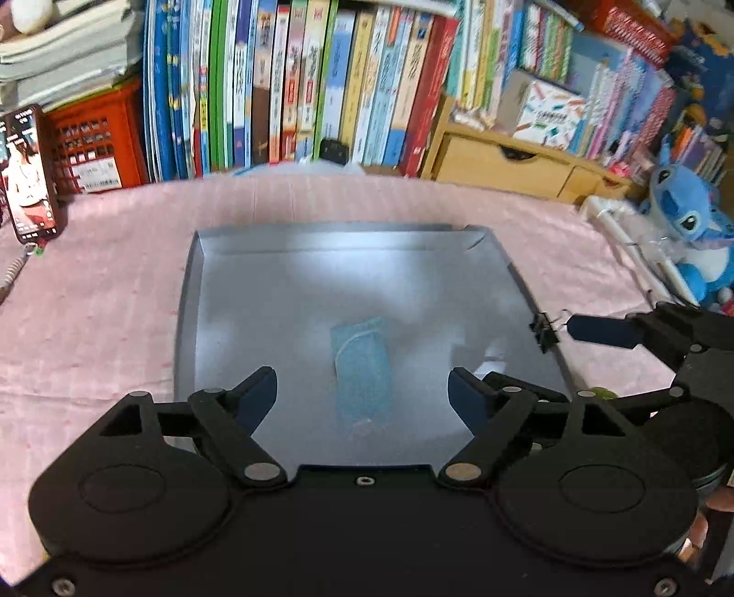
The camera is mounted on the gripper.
What depth would a depth sensor at the camera report for the grey tray at (239, 322)?
Estimated at 25.2 cm.
Which is nearer in depth, the red crate at (97, 138) or the pink cloth at (92, 312)?
Should be the pink cloth.
Give the depth of the black binder clip at (544, 327) relative to the camera.
Somewhere near 26.6 cm.
gripper aperture needed for the folded blue face mask at (363, 368)?
4.1 cm, roughly.
From the camera, how far is the folded blue face mask at (363, 368)?
The camera is 24.7 cm from the folded blue face mask at (363, 368).
